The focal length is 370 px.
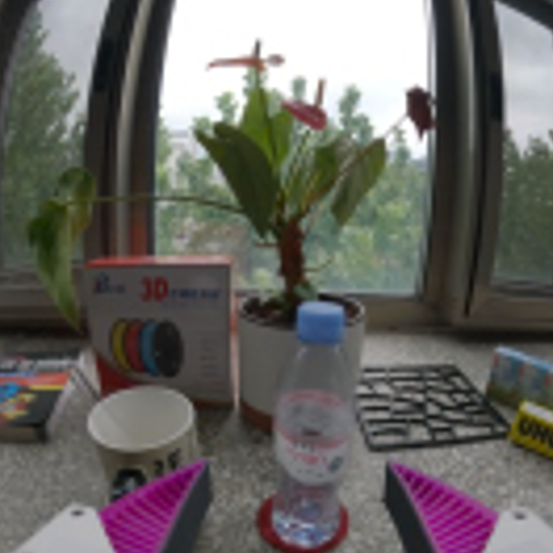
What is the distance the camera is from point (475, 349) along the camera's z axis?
73.3 cm

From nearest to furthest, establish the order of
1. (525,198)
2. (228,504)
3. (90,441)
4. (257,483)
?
(228,504), (257,483), (90,441), (525,198)

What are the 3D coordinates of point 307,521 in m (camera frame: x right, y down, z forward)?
(0.023, 0.197, 0.249)

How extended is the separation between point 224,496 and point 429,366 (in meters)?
0.467

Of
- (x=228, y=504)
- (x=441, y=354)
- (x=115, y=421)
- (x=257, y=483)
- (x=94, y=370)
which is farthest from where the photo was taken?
(x=441, y=354)

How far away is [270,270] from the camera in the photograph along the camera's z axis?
2.713ft

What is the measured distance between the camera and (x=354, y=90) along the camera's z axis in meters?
0.751

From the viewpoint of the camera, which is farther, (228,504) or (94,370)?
(94,370)

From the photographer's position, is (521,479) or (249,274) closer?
(521,479)

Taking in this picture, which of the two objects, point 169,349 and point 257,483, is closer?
point 257,483

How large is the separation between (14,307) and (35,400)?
1.272ft

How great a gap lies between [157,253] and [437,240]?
25.54 inches

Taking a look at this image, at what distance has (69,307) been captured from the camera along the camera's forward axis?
17.08 inches

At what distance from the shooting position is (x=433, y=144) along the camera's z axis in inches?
30.15

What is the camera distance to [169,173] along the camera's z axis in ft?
2.536

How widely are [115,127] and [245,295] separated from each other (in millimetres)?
463

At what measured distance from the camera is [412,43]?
28.59 inches

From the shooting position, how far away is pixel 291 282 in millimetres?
462

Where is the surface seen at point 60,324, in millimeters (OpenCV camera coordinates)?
(-513, 95, 755)

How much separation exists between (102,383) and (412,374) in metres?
0.517

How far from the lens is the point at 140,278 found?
0.457 m

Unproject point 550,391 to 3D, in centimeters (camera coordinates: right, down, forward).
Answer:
(42.6, 16.3, 42.9)

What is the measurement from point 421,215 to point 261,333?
582mm
